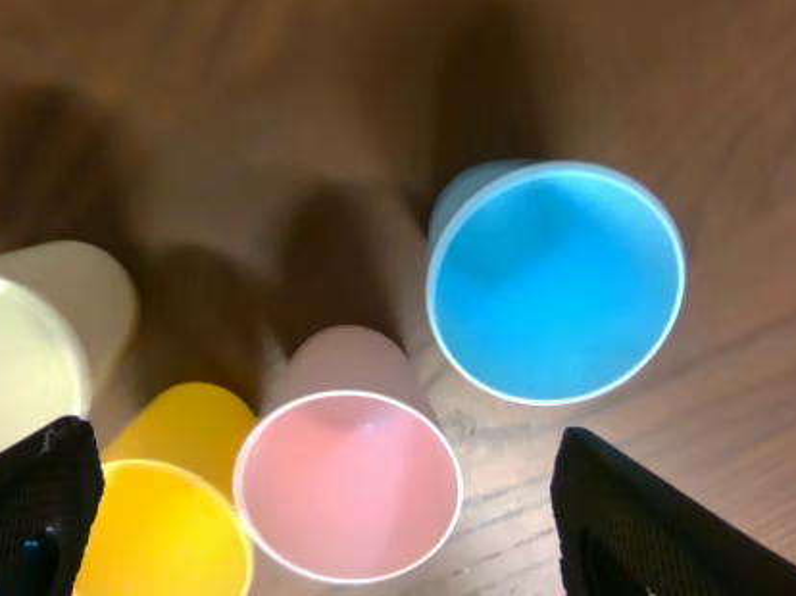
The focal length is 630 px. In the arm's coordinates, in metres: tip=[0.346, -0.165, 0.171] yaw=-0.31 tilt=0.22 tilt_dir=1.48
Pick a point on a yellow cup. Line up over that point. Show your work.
Yellow cup: pixel (172, 548)
Spot straight below the gripper: (339, 237)
Offset right in the picture ≈ -0.072 m
Offset up in the picture ≈ -0.135 m
Picture right, in the arm's axes = (cos(yaw), sin(yaw)) = (cos(-0.31), sin(-0.31)) = (0.952, -0.305)
Picture up, in the arm's axes = (-sin(yaw), cos(yaw)) = (0.305, 0.952)
Move = offset right × picture right + offset up × picture up = -0.072 × (0.952, -0.305) + (-0.135) × (0.305, 0.952) = (-0.110, -0.107) m
Target = tip + move = (0.346, -0.165) + (-0.110, -0.107) = (0.236, -0.272) m
Distance to move = √((-0.110)² + (-0.107)²) = 0.153 m
Lined up to begin with (within 0.02 m)? 0.153 ≥ 0.02, so no
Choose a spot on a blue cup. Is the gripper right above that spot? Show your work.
Blue cup: pixel (556, 279)
Spot straight below the gripper: (339, 237)
Offset right in the picture ≈ 0.089 m
Offset up in the picture ≈ -0.012 m
Picture right, in the arm's axes = (cos(yaw), sin(yaw)) = (cos(-0.31), sin(-0.31)) = (0.952, -0.305)
Picture up, in the arm's axes = (-sin(yaw), cos(yaw)) = (0.305, 0.952)
Move = offset right × picture right + offset up × picture up = 0.089 × (0.952, -0.305) + (-0.012) × (0.305, 0.952) = (0.081, -0.039) m
Target = tip + move = (0.346, -0.165) + (0.081, -0.039) = (0.427, -0.204) m
Distance to move = √(0.081² + (-0.039)²) = 0.090 m
Lined up (within 0.02 m)? 0.090 ≥ 0.02, so no
